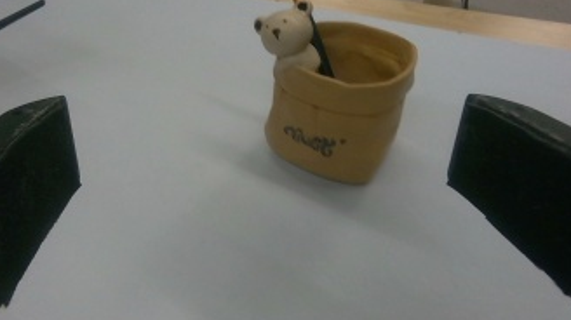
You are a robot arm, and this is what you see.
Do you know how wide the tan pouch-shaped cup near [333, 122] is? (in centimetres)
7.4 cm or so.
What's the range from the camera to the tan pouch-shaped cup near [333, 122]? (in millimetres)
Somewhere near 208 mm.
